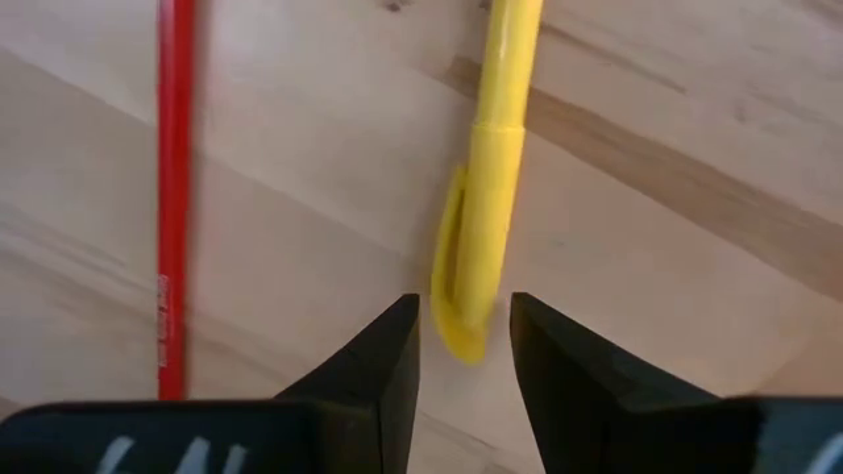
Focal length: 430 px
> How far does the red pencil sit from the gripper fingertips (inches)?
3.4
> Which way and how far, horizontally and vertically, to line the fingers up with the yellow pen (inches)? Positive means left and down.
-0.1, -1.3
